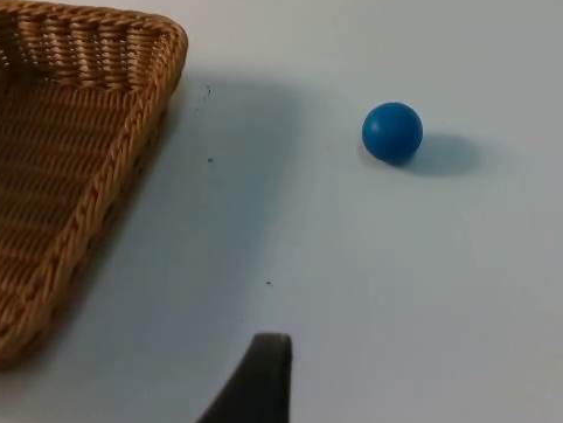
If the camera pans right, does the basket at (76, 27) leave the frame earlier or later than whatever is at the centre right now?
earlier
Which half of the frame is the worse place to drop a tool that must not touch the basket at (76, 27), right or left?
left
